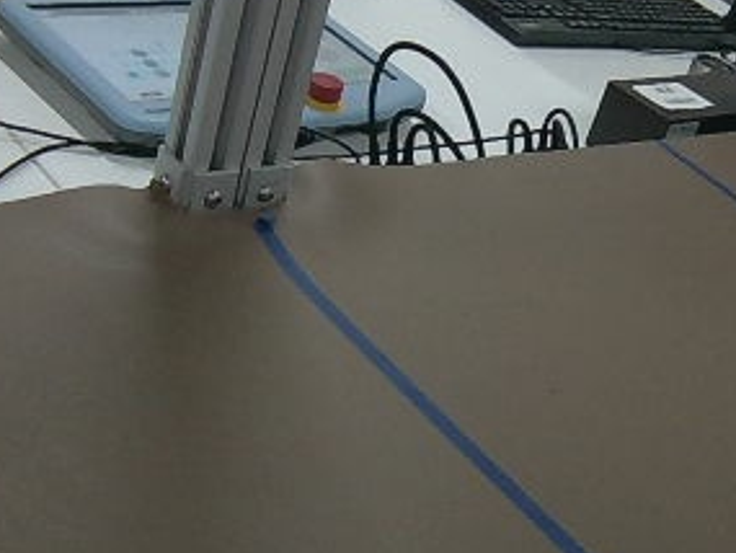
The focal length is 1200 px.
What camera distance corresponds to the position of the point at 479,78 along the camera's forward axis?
3.925 ft

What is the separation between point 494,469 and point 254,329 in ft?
0.436

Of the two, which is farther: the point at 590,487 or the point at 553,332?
the point at 553,332

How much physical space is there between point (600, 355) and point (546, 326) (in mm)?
34

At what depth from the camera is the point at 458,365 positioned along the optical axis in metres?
0.597

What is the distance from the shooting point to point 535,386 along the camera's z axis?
59.9cm

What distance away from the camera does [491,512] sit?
20.12 inches

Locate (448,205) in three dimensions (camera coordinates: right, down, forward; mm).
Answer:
(49, -44, 736)

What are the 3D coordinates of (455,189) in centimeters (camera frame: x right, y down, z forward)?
(5.5, -5.5, 75.6)

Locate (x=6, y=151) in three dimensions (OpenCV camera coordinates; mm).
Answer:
(-240, -84, 851)

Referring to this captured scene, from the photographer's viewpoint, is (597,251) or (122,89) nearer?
(597,251)

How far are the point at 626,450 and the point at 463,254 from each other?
0.169 m

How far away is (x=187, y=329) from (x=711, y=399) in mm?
276

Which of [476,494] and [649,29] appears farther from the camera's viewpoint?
[649,29]

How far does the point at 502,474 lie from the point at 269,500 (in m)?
0.109

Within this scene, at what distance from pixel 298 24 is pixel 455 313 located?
0.552 ft

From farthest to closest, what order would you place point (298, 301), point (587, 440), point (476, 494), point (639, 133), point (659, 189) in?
point (639, 133) → point (659, 189) → point (298, 301) → point (587, 440) → point (476, 494)

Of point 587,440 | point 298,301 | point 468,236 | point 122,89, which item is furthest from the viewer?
point 122,89

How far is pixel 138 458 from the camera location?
0.489m

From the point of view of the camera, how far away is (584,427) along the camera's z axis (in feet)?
1.900

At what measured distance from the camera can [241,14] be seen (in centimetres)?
59.4

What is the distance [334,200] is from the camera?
2.299ft

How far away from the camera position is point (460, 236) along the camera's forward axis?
706mm
